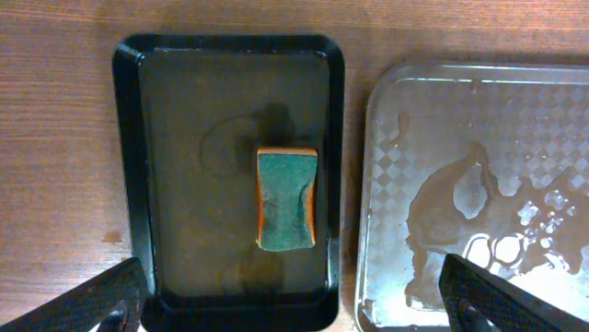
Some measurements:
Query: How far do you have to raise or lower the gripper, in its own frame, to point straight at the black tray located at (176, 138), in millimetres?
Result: Down 31 mm.
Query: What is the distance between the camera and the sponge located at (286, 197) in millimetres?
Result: 278 mm.
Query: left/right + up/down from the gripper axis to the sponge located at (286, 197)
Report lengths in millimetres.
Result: Left 8 mm / down 76 mm.
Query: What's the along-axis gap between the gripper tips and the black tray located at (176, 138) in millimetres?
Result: 200 mm.
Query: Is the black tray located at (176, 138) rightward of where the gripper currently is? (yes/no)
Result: No.
